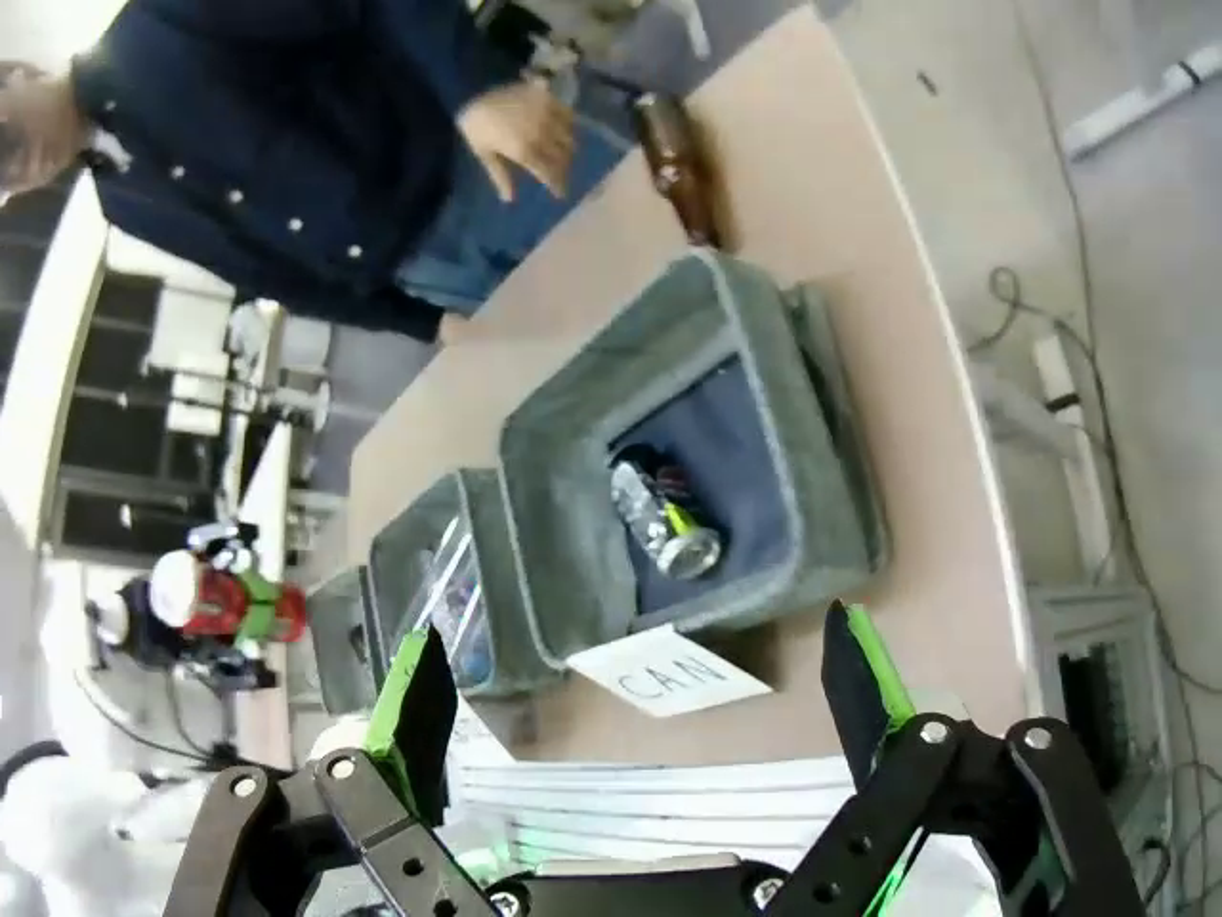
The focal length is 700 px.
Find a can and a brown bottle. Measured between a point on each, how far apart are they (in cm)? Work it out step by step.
Can: pixel (659, 511), depth: about 51.7 cm
Brown bottle: pixel (663, 125), depth: about 56.8 cm
Offset in the image plane: about 33.9 cm
Depth offset = 56.8 - 51.7 = 5.1 cm
Total distance = sqrt(offset in the image plane^2 + depth offset^2) = sqrt(33.9^2 + 5.1^2) = 34.3 cm
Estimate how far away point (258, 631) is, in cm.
44.4
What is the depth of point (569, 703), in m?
0.65
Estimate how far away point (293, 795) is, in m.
0.09
